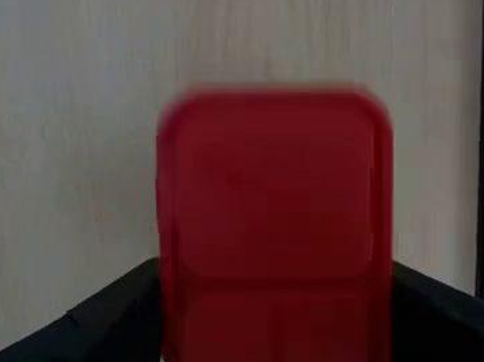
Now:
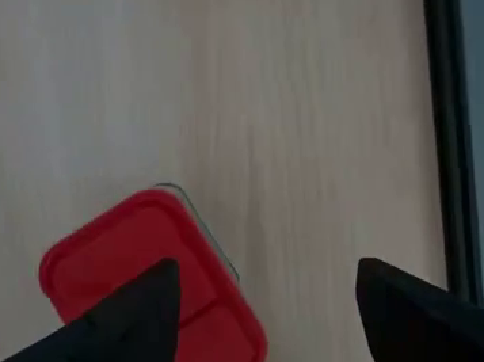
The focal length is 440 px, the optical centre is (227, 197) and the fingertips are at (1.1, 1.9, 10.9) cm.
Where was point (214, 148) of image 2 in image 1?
[220, 60]
